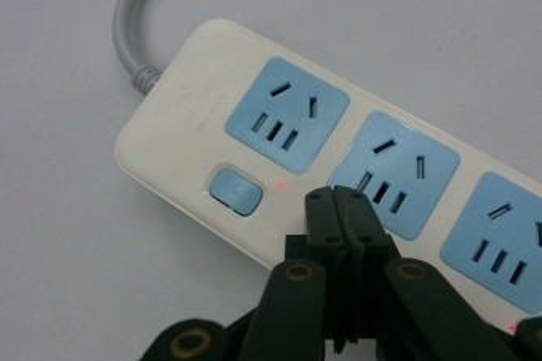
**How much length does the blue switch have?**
18mm

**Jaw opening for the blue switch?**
11mm

